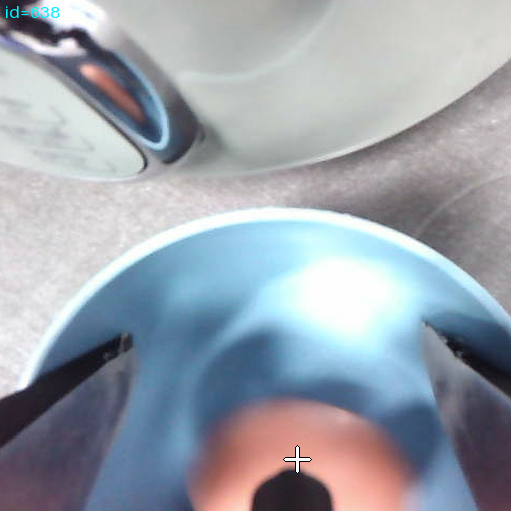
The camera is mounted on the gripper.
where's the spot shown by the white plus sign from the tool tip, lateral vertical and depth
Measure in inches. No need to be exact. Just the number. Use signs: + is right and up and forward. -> 0, -1, -1
